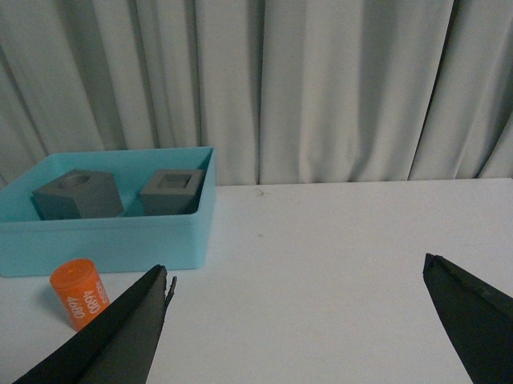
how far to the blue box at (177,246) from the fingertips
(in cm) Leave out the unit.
36.6
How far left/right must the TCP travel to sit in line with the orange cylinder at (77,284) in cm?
left 20.7
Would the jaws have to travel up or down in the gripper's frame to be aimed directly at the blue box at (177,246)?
down
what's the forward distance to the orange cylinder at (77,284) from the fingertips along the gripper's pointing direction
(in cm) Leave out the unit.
17.7
